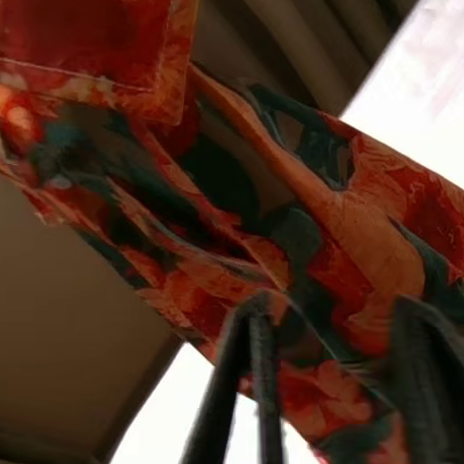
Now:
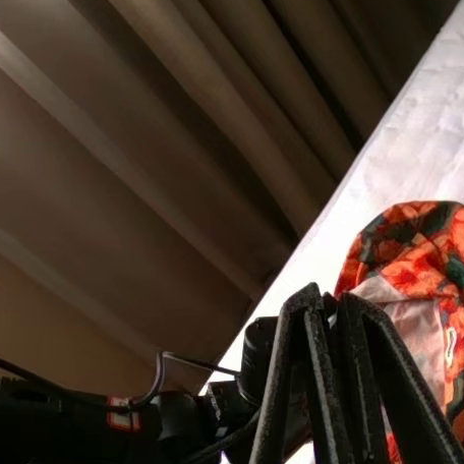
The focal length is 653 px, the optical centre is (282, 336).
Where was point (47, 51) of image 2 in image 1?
out of view
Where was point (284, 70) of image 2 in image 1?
out of view
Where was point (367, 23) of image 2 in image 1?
out of view
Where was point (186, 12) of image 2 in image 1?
out of view
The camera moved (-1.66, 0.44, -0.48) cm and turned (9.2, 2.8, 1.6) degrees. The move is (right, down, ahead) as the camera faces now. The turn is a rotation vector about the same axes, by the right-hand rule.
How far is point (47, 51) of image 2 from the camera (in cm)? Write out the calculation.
Same point in image 1: out of view, so can't triangulate
Estimated depth: about 155.2 cm
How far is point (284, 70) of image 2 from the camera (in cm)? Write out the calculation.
Same point in image 1: out of view, so can't triangulate
Estimated depth: about 170.4 cm
